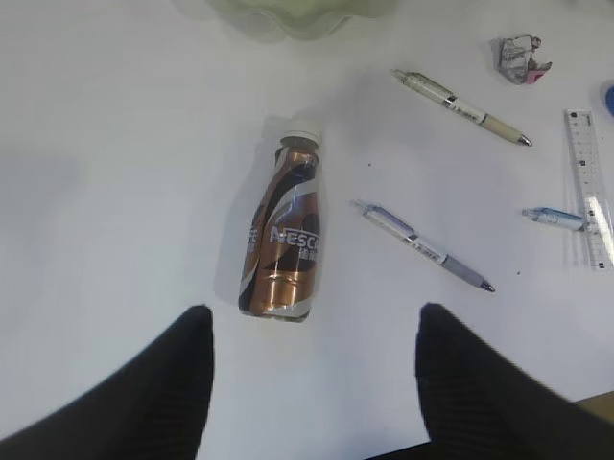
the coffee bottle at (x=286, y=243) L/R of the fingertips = Left.
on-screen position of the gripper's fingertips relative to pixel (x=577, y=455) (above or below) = Above.
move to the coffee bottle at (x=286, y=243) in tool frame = Left by 2.0 cm, then down by 7.6 cm, then forward by 22.3 cm.
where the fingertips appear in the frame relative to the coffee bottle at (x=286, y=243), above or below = Below.
